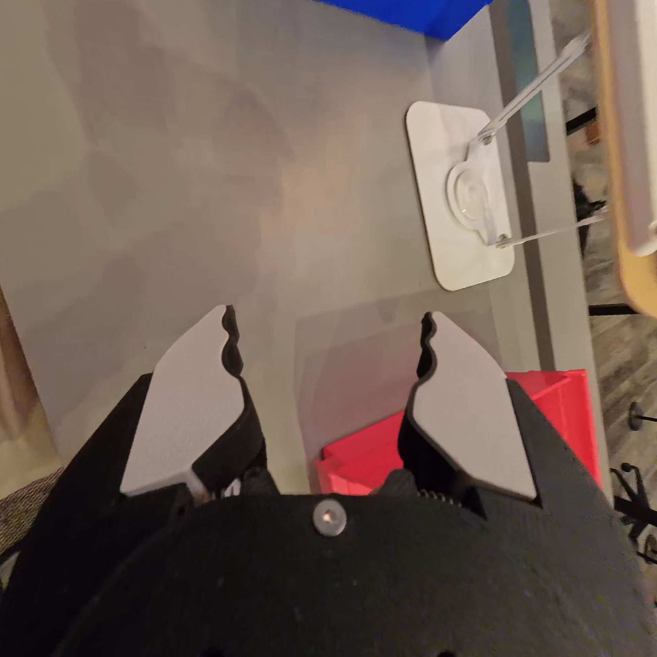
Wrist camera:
Can you estimate how far the red bin at column 373, row 458 is from the grey bench at column 213, row 178, in m? Answer in a sentence.
=> The Euclidean distance from the grey bench at column 213, row 178 to the red bin at column 373, row 458 measures 0.261 m.
From where this photo was taken, how far away is the red bin at column 373, row 458, in m? Answer in a sentence.
=> The z-distance from the camera to the red bin at column 373, row 458 is 0.220 m.
How far back from the lens is the grey bench at column 213, row 178, in m? Answer in a sentence.
=> The grey bench at column 213, row 178 has a depth from the camera of 0.225 m.
Camera-to-spot at pixel column 600, row 624 range, in m? Answer in a sentence.
=> The depth at the spot at pixel column 600, row 624 is 0.041 m.
